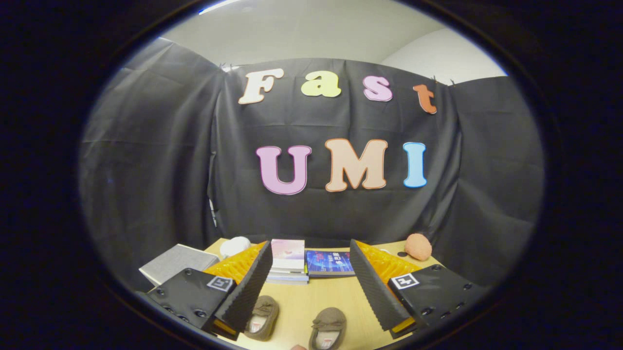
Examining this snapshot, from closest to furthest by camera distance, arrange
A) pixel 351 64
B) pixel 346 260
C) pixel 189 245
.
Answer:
pixel 346 260
pixel 189 245
pixel 351 64

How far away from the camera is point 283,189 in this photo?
0.877 metres

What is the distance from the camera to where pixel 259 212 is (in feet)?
2.947

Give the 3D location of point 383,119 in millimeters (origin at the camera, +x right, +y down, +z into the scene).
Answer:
(382, -398, 783)

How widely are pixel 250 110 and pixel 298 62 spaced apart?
0.495m

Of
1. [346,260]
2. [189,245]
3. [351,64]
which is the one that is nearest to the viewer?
[346,260]

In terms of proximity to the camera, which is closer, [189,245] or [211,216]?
[189,245]

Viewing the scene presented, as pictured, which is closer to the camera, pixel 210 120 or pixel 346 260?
pixel 346 260

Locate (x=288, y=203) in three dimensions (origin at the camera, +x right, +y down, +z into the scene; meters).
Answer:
(-0.156, 0.147, 0.883)

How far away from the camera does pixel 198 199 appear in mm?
784

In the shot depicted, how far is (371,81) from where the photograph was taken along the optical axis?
0.746 metres

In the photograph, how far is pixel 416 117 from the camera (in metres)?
0.763

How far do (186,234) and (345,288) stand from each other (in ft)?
2.949

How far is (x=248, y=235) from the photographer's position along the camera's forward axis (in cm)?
91.4

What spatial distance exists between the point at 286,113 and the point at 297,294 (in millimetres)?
979

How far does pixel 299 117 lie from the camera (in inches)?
32.12

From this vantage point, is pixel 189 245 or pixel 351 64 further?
pixel 351 64

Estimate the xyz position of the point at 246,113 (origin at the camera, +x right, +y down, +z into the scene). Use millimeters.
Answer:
(-431, -482, 833)

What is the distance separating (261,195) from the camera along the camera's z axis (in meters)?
0.888

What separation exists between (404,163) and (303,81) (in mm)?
810

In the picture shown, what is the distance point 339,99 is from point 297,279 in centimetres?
100.0

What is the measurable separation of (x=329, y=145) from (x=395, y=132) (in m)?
0.398

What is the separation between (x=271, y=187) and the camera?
2.890 feet
